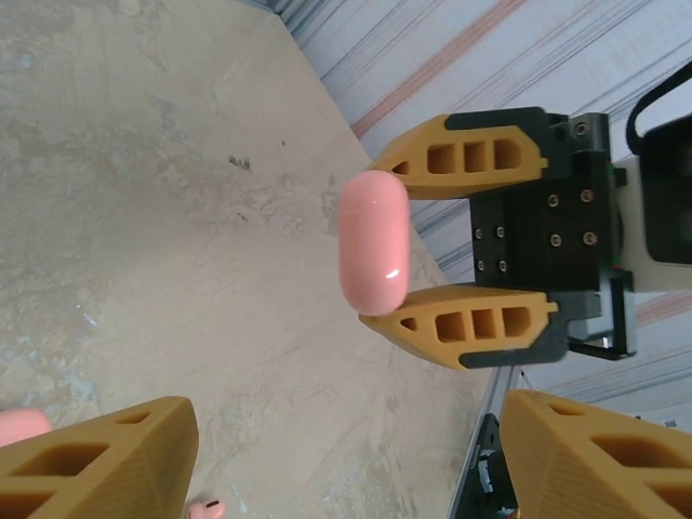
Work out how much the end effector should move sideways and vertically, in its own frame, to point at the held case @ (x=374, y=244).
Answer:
0.7 cm right, 2.3 cm up
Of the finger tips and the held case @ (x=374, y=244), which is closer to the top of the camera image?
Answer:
the held case @ (x=374, y=244)
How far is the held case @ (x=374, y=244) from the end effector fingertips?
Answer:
4.8 cm
